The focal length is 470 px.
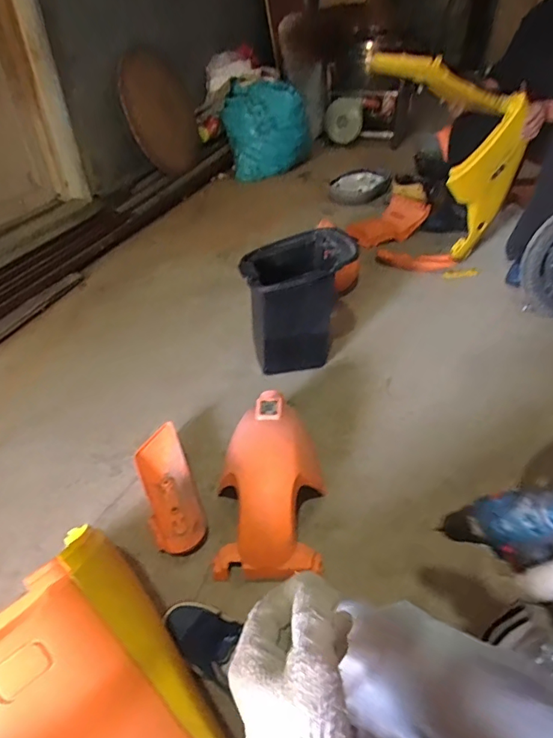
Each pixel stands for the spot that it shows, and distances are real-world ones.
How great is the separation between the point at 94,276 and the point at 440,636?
1.832 m

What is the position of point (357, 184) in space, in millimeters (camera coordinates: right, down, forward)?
(419, -951, 2494)

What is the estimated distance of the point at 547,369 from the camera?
60.09 inches

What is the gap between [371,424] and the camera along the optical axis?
1.269 meters

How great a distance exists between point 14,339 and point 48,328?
0.354ft

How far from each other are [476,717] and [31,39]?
94.68 inches

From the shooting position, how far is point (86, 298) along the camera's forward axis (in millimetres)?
1781

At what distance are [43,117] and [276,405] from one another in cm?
181.5

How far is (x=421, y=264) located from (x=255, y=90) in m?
1.331

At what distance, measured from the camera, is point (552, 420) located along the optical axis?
4.303 ft

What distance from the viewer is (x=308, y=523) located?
0.976 metres

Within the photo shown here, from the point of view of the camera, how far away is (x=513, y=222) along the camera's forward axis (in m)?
2.410

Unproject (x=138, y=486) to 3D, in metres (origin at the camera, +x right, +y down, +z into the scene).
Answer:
(-0.317, 0.270, 1.070)

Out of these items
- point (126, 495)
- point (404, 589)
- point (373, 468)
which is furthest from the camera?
point (373, 468)

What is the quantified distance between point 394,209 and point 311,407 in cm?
133.9

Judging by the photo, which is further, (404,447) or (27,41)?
(27,41)

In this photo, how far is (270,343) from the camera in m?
1.277

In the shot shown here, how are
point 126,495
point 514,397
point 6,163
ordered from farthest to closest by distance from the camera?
point 6,163
point 514,397
point 126,495

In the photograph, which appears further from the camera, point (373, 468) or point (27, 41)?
point (27, 41)

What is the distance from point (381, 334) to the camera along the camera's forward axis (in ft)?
5.100

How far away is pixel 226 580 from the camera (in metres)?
0.882

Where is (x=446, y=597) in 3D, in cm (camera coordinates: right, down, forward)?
(31.9, 42.8, 86.8)
